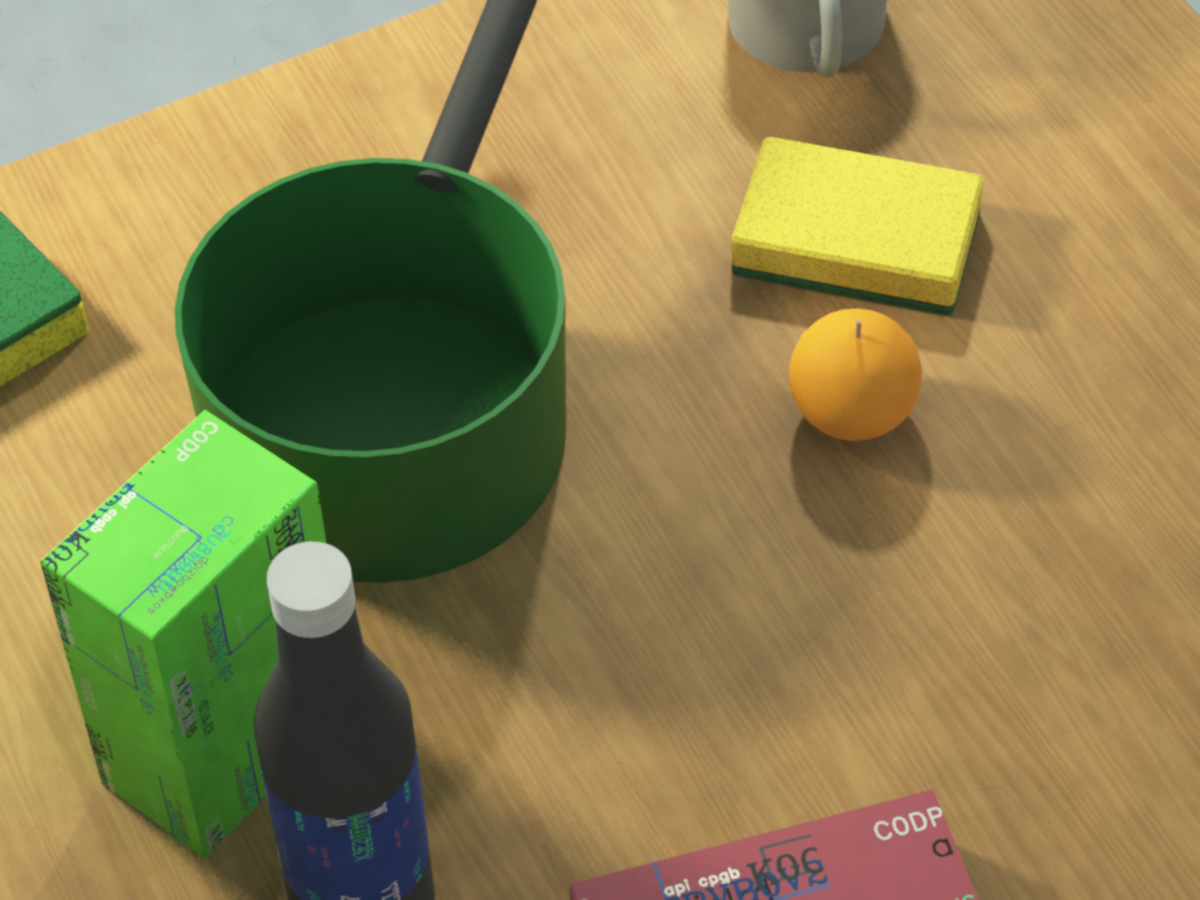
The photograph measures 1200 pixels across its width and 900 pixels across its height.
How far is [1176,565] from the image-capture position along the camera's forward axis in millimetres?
1416

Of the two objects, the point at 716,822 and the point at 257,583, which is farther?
the point at 716,822

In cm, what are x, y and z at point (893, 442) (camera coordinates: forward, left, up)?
(146.1, -13.4, 0.3)

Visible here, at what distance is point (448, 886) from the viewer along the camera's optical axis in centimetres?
132.6

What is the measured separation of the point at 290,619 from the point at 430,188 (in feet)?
1.194

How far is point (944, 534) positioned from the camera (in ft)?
4.688

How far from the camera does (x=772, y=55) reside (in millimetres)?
1602

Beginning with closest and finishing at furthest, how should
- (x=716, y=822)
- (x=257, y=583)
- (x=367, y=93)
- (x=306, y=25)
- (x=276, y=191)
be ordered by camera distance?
(x=257, y=583) → (x=716, y=822) → (x=276, y=191) → (x=367, y=93) → (x=306, y=25)

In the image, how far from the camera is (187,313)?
1408 millimetres

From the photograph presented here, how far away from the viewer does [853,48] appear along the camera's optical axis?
63.00 inches

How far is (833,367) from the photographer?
1424 millimetres

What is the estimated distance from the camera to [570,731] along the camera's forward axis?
1.370 m

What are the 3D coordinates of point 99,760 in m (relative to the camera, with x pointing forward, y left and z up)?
(1.341, 0.209, -0.130)

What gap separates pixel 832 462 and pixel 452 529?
18.1 cm

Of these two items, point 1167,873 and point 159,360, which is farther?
point 159,360

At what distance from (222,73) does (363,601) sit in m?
1.414

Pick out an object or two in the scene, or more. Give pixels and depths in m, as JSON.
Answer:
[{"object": "sponge", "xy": [857, 225], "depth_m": 1.506}, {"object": "pot", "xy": [393, 337], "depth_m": 1.501}]

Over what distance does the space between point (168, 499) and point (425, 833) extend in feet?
0.551
